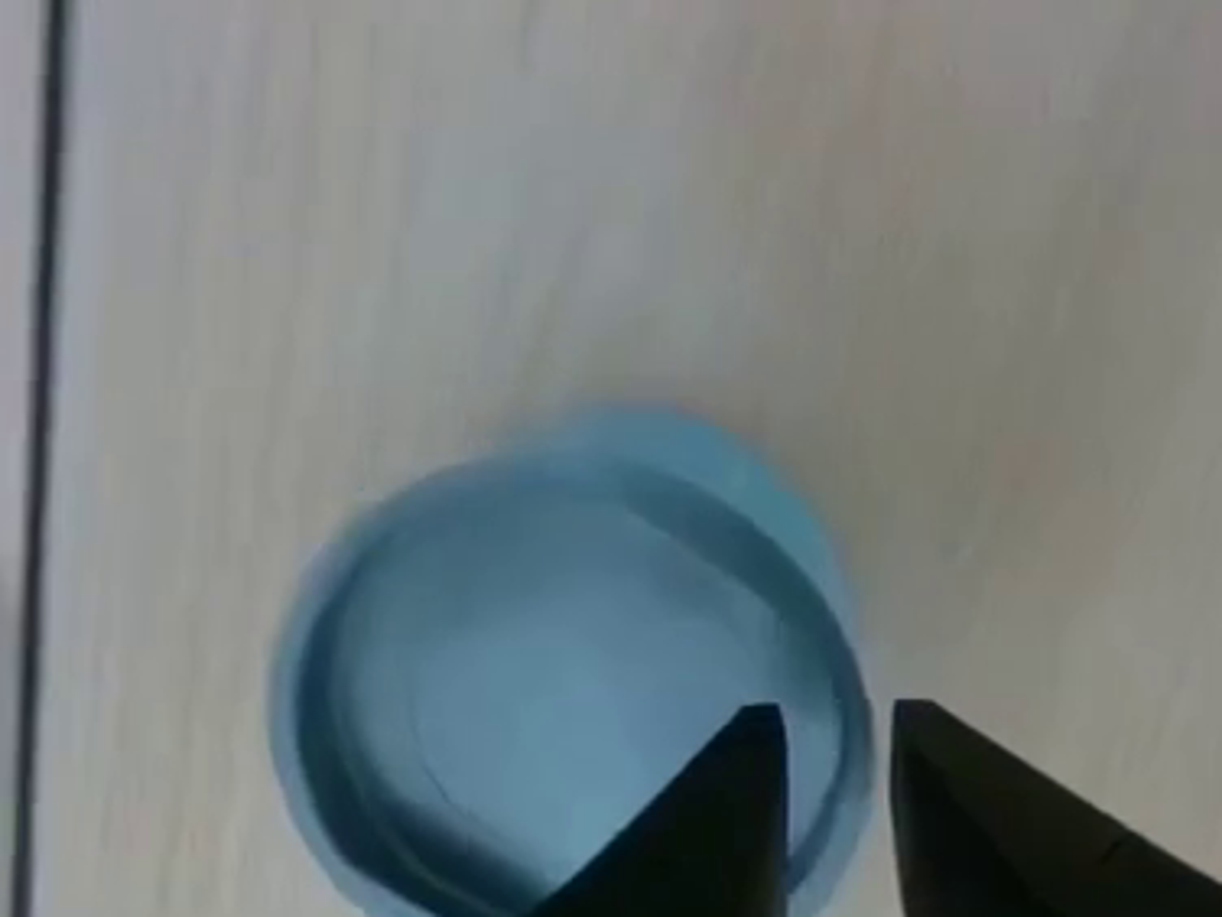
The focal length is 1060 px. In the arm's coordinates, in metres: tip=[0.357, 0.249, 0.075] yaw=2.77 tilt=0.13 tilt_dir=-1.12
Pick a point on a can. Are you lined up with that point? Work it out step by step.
Can: pixel (573, 681)
Spot straight below the gripper: (839, 655)
Offset right in the picture ≈ -0.032 m
Offset up in the picture ≈ -0.001 m
Picture right, in the arm's axes = (cos(yaw), sin(yaw)) = (cos(2.77), sin(2.77)) = (-0.932, 0.363)
Picture up, in the arm's axes = (-sin(yaw), cos(yaw)) = (-0.363, -0.932)
Move = offset right × picture right + offset up × picture up = -0.032 × (-0.932, 0.363) + (-0.001) × (-0.363, -0.932) = (0.030, -0.011) m
New position = tip + move = (0.357, 0.249) + (0.030, -0.011) = (0.387, 0.238) m
Distance to move = √(0.030² + (-0.011)²) = 0.032 m
Lined up (within 0.02 m)? 0.032 ≥ 0.02, so no
